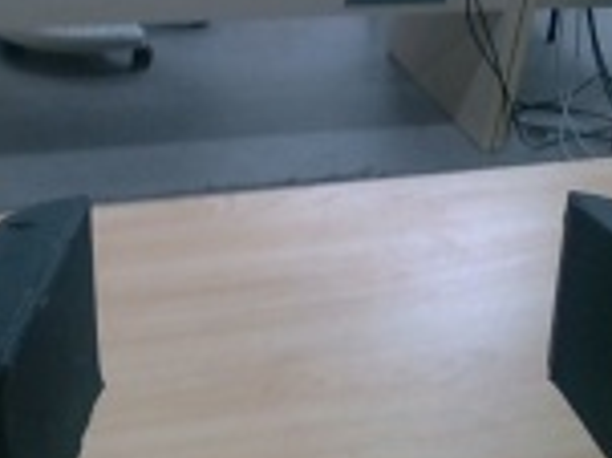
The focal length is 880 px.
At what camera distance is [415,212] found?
1.992ft

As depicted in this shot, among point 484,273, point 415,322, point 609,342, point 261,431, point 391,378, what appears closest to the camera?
point 609,342

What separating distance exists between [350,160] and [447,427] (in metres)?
1.437

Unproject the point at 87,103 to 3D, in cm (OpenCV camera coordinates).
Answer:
(-50.2, -28.7, 197.4)

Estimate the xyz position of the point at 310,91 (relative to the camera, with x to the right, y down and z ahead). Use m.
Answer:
(0.006, -0.332, 2.126)

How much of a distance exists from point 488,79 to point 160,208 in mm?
1432

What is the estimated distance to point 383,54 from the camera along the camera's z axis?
2337mm

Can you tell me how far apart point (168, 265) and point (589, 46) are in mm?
1933

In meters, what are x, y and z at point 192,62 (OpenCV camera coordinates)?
(-0.290, -0.420, 2.205)

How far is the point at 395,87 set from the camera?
86.01 inches

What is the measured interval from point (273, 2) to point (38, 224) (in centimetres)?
160.6

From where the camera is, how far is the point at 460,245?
1.906 ft

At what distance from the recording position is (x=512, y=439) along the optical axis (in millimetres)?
440

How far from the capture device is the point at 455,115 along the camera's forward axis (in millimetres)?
2039

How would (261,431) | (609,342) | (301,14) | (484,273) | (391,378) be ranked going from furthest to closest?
(301,14)
(484,273)
(391,378)
(261,431)
(609,342)

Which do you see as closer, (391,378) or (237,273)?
(391,378)

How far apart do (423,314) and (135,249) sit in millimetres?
179

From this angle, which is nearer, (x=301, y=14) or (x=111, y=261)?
(x=111, y=261)

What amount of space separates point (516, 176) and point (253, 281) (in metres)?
0.241

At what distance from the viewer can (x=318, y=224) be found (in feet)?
1.914

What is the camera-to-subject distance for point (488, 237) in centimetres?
59.0

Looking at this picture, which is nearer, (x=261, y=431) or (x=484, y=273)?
(x=261, y=431)

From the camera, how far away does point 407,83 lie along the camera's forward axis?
220.6 centimetres
